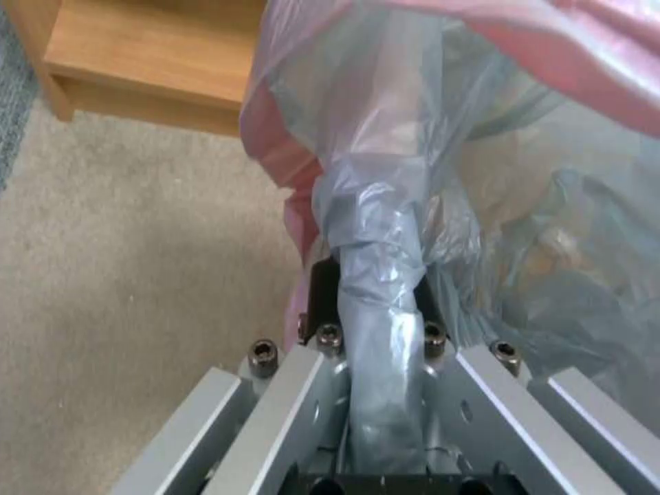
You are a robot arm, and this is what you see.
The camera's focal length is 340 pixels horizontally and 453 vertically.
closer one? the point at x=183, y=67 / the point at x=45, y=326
the point at x=45, y=326

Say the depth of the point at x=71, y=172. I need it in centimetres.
38.9 cm

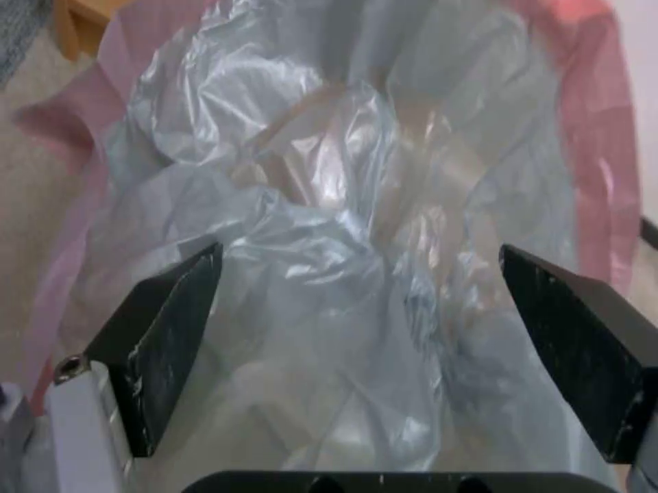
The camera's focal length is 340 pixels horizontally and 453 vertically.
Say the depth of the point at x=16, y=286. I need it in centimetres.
31.7 cm

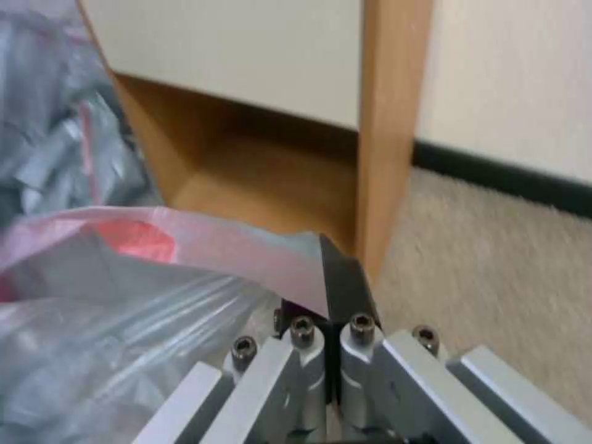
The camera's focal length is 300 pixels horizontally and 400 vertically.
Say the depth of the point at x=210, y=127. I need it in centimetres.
65.3 cm

